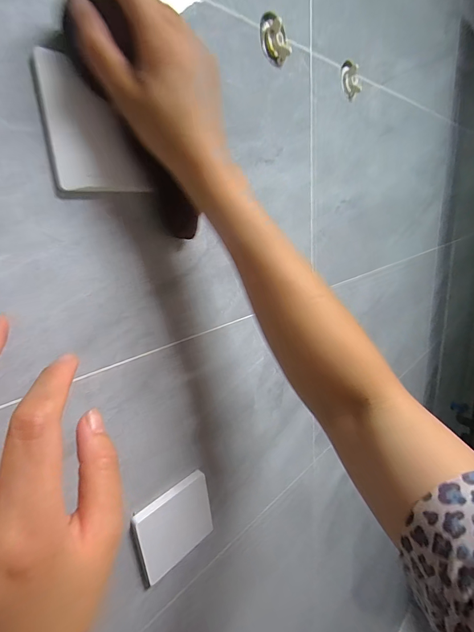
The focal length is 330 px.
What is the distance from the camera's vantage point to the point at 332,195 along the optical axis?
484 mm

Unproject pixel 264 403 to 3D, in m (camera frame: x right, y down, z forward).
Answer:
(0.037, 0.117, 0.440)

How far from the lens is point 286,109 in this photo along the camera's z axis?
38.2 cm

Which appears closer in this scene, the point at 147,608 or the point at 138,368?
the point at 138,368

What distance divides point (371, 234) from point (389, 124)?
189mm

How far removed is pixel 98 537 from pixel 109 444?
0.040 metres

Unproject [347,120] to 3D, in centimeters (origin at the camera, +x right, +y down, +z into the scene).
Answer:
(16.4, -28.9, 48.4)

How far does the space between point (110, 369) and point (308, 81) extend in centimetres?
40.6

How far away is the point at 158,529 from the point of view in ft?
1.101

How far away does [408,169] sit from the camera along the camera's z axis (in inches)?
25.78

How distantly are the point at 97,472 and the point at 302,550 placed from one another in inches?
24.27

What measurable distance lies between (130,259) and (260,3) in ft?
0.961

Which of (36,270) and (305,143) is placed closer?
(36,270)

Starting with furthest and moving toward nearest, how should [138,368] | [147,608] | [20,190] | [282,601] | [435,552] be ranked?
1. [282,601]
2. [147,608]
3. [138,368]
4. [20,190]
5. [435,552]

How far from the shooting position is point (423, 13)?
0.584 m

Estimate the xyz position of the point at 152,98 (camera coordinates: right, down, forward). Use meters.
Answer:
(-0.052, -0.135, 0.203)

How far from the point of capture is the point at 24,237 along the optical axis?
225 millimetres

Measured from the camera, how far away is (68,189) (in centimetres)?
23.3

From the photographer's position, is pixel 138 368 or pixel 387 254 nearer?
pixel 138 368

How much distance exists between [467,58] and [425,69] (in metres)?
0.877

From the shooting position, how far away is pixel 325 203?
1.543ft

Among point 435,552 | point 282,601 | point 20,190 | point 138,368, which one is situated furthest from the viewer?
point 282,601

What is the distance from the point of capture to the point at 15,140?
0.211 m
